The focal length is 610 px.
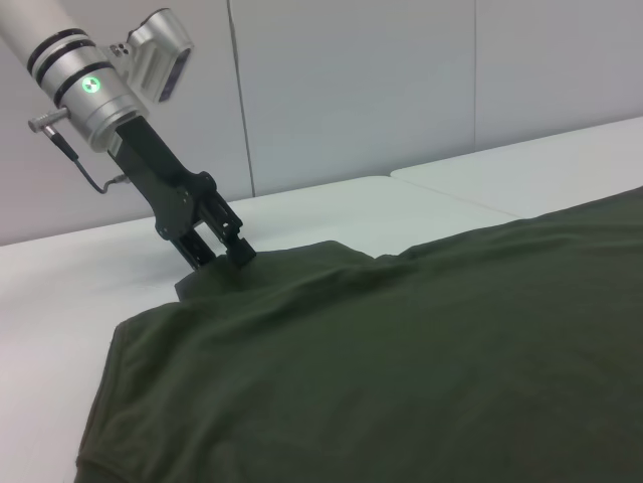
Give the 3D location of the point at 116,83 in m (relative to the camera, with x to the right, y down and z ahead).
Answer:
(-0.183, -0.138, 0.532)

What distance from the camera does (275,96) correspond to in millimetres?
837

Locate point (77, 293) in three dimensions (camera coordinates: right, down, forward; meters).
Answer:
(-0.235, 0.048, 0.577)

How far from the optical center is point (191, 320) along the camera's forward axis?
45.6cm

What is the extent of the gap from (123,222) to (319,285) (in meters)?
0.385

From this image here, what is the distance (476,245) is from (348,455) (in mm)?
326

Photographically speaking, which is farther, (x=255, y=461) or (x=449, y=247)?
(x=449, y=247)

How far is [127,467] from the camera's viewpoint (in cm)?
31.5

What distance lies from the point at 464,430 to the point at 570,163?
25.76 inches

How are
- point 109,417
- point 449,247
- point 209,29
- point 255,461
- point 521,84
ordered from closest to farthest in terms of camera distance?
point 255,461 < point 109,417 < point 449,247 < point 209,29 < point 521,84

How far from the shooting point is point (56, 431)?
1.218 ft

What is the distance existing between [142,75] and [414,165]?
1.679 feet

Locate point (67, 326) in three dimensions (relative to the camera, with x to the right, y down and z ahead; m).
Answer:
(-0.217, 0.070, 0.512)

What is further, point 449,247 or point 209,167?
point 209,167

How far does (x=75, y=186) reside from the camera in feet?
2.501

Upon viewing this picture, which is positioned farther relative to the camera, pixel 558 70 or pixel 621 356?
pixel 558 70

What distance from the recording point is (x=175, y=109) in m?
0.785

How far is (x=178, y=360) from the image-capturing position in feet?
1.334

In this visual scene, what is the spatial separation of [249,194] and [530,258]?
438 millimetres

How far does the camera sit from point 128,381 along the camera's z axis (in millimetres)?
386

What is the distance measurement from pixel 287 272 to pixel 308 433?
0.791 ft

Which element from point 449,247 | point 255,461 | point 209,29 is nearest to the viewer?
point 255,461

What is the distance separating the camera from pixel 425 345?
0.406 metres
